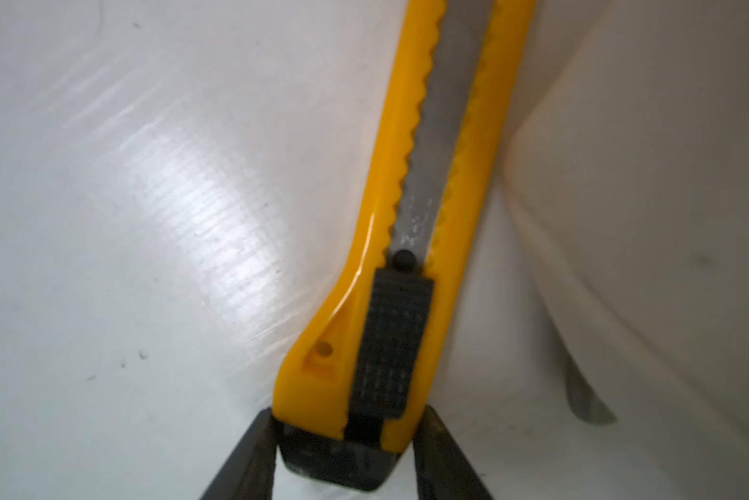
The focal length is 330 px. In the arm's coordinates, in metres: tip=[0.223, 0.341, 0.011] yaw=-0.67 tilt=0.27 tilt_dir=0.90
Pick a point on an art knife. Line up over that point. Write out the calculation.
Art knife: at (321, 360)
Spot straight below the gripper: (340, 430)
Gap right in the picture: about -0.006 m
Gap up in the picture: about 0.025 m
Picture right, in the arm's axes = (cos(yaw), sin(yaw)) = (cos(-0.67), sin(-0.67)) = (0.784, -0.621)
Picture up, in the arm's axes = (-sin(yaw), cos(yaw)) = (0.621, 0.784)
Move = gap right * picture right + gap up * picture up = -0.006 * (0.784, -0.621) + 0.025 * (0.621, 0.784) = (0.011, 0.023) m
Goal = tip + move = (0.223, 0.341) + (0.011, 0.023) = (0.234, 0.364) m
Length of the move = sqrt(0.011^2 + 0.023^2) = 0.025 m
Lined up to begin with (within 0.02 m)? 0.025 >= 0.02, so no
